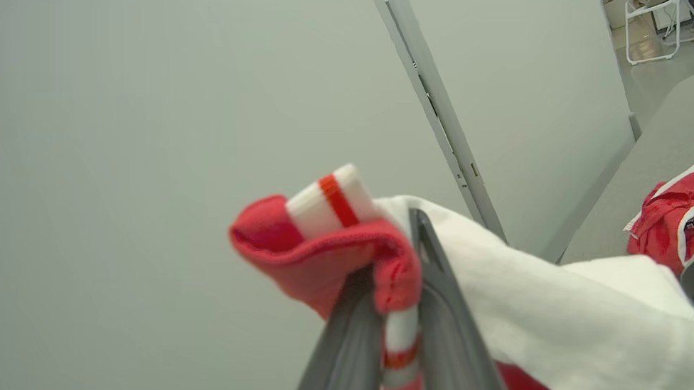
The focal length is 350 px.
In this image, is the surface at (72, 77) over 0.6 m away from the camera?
no

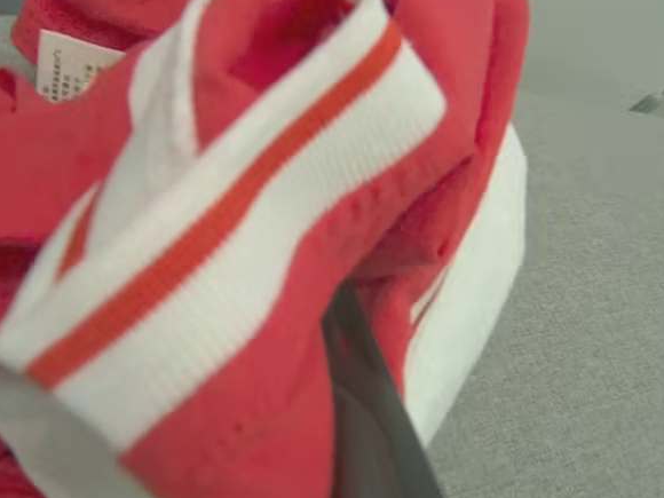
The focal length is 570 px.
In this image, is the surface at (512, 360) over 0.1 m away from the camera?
yes

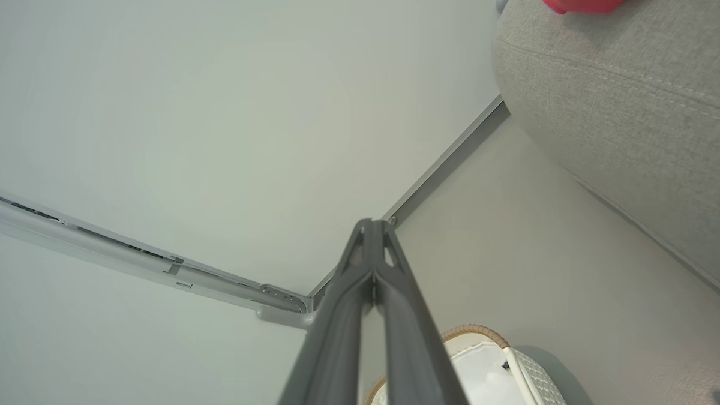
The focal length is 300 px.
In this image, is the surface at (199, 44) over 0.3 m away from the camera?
yes

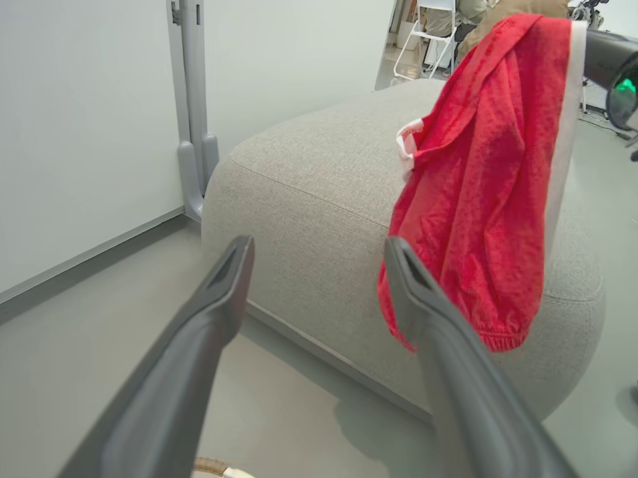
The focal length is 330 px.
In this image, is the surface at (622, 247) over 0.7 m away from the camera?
yes

